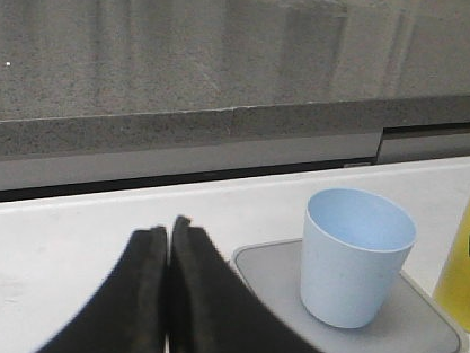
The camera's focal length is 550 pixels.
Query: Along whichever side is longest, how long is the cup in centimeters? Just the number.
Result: 9.8
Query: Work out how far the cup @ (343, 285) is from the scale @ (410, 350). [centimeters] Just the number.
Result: 7.4
